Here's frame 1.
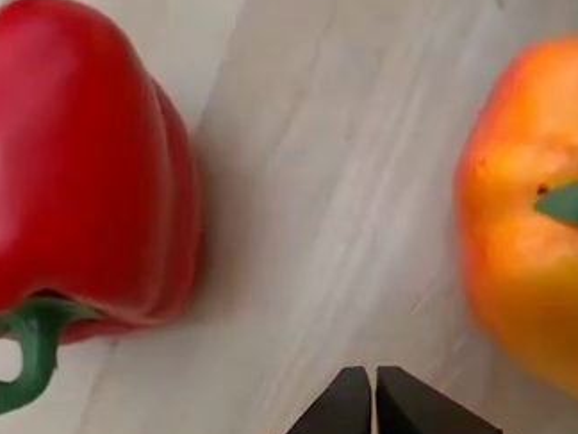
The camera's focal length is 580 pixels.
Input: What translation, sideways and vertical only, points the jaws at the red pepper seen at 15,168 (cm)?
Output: left by 6.8 centimeters / up by 4.1 centimeters
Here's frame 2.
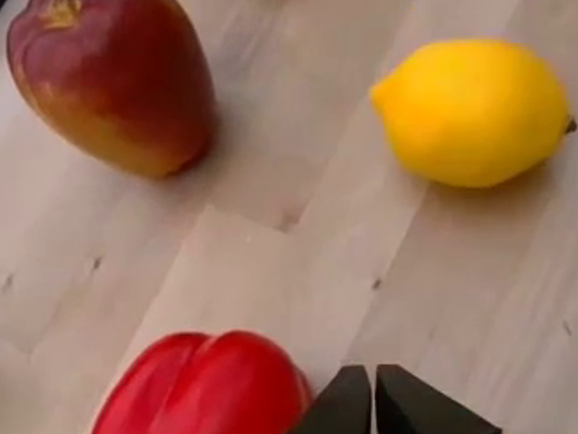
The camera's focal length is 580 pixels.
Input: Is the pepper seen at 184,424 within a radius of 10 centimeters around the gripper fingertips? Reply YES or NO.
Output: YES
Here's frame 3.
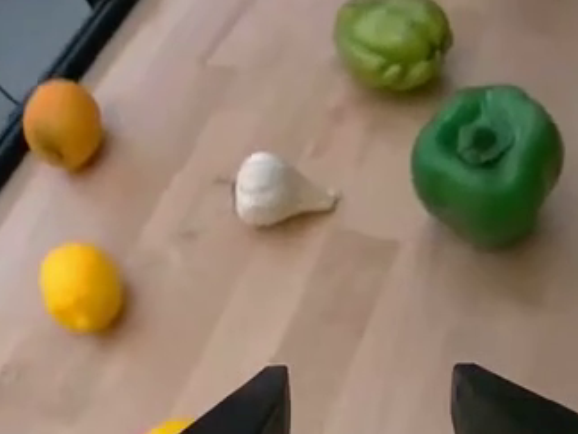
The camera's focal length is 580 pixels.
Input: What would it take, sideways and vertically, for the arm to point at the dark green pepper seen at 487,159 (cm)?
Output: right by 7.9 centimeters / up by 2.1 centimeters
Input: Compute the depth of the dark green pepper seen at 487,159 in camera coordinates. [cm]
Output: ~29.6 centimeters
